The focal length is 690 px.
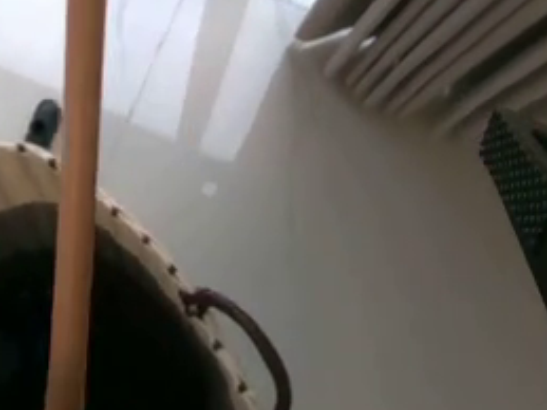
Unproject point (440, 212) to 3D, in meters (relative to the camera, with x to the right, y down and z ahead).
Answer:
(0.243, 0.008, 1.075)

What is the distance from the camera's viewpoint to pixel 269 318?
104.5cm

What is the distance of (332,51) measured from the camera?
105.4 centimetres

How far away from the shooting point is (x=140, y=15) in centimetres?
100.5

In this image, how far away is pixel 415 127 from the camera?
3.519 ft

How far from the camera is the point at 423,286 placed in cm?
107.3

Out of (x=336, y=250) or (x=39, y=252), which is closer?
(x=39, y=252)

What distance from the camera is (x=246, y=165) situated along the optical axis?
3.387 ft

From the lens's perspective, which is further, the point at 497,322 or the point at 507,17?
the point at 497,322

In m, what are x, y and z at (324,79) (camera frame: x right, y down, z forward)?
(0.074, -0.193, 1.052)

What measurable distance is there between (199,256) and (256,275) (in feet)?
0.29

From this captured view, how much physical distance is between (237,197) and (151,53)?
0.25 meters

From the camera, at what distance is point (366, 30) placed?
0.91 m

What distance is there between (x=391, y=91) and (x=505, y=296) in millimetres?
350

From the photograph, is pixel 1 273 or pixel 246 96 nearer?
pixel 1 273

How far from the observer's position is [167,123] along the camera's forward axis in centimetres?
101.3

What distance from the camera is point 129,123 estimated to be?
3.295 ft

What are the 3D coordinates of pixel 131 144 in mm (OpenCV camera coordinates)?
(-213, -90, 1005)

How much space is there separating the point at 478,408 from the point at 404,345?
0.468 ft

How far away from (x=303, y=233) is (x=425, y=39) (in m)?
0.34

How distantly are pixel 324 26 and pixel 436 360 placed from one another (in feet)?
1.70
